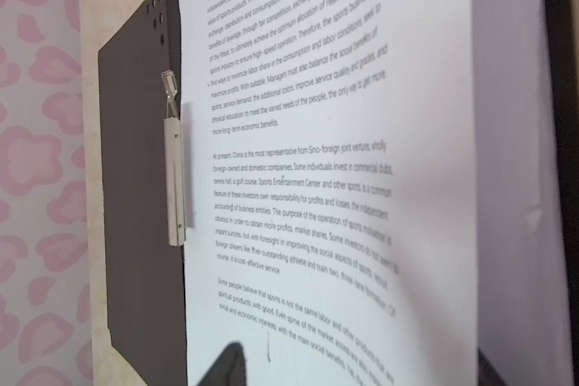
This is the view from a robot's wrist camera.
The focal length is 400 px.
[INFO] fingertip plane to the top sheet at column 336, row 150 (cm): 7.2
